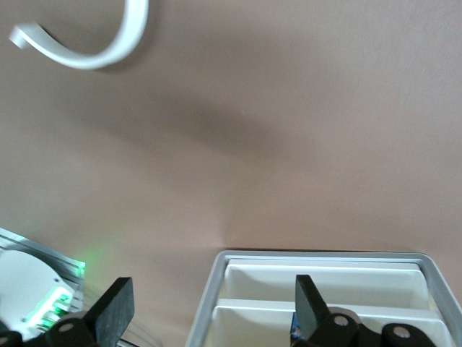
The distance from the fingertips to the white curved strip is 13.1 inches.
